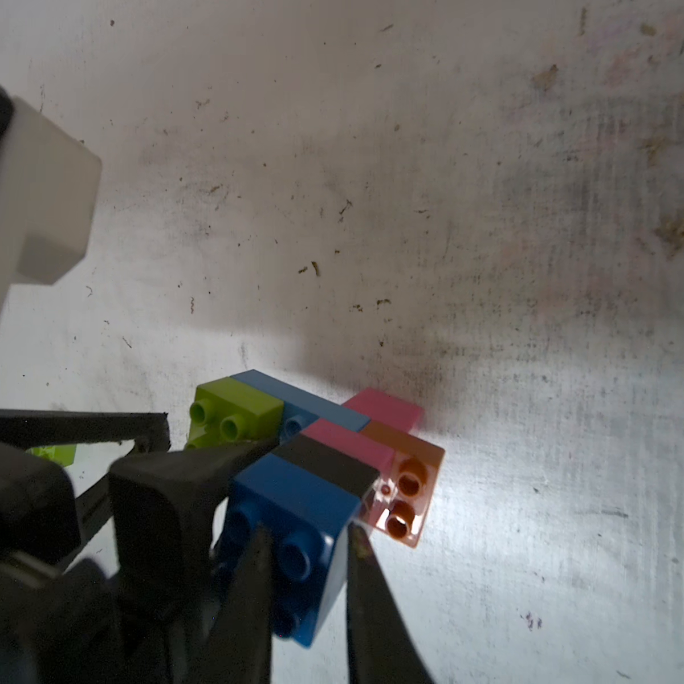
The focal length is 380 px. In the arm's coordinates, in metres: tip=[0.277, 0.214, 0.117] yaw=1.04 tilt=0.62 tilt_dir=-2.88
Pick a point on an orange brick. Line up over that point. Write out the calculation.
Orange brick: pixel (405, 486)
Going straight down, the gripper lands at: (312, 552)
Offset right in the image ≈ 0.009 m
Offset up in the image ≈ -0.007 m (as if seen from straight overhead; perspective puts the point's pixel above the landing spot)
Image right, in the arm's axes = (cos(yaw), sin(yaw)) = (cos(1.04), sin(1.04)) = (0.506, 0.862)
Image up, in the arm's axes = (-sin(yaw), cos(yaw)) = (-0.862, 0.506)
Move = offset right × image right + offset up × image up = 0.009 × (0.506, 0.862) + (-0.007) × (-0.862, 0.506) = (0.011, 0.004) m
Goal = tip + move = (0.277, 0.214) + (0.011, 0.004) = (0.288, 0.218) m
Length of the move = √(0.011² + 0.004²) = 0.012 m
Lined up before the move (within 0.02 m)? 0.012 < 0.02, so yes
